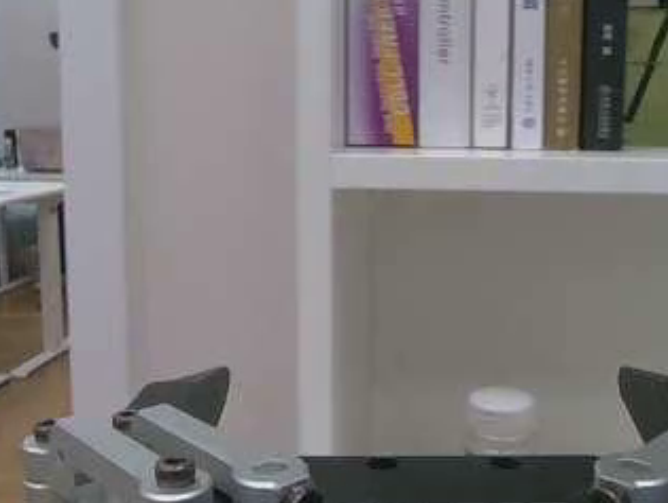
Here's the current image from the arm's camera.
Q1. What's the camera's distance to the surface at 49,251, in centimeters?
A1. 331.8 centimeters

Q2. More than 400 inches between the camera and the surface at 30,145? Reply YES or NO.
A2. NO

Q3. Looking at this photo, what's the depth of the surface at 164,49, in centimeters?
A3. 67.6 centimeters

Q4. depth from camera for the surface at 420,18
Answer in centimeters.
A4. 47.2 centimeters

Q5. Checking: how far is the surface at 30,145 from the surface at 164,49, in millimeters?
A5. 3704 millimeters

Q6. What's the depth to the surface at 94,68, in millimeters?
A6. 678 millimeters

